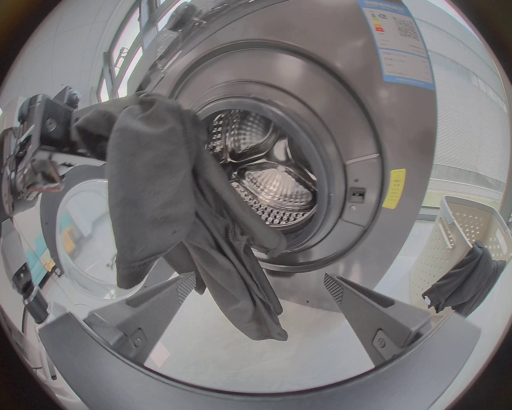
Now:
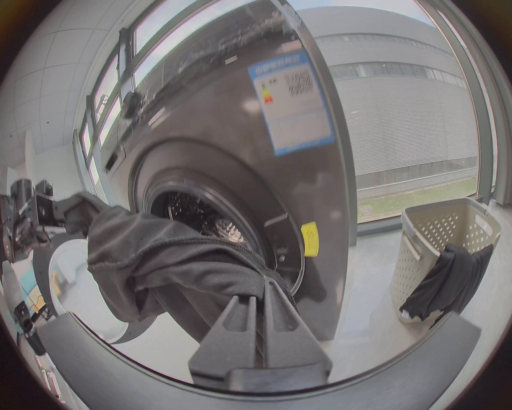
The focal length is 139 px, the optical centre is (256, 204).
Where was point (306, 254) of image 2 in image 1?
[384, 205]
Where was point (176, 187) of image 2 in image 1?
[237, 103]
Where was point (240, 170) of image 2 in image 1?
[338, 89]
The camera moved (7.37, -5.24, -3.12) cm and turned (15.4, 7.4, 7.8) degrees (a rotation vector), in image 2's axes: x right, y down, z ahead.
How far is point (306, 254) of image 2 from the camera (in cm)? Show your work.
Match in image 1: (384, 205)
Lens distortion: too large to triangulate
Estimated depth ≈ 19.0 cm
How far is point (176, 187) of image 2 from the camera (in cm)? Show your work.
Match in image 1: (237, 103)
Lens distortion: too large to triangulate
Estimated depth ≈ 21.6 cm
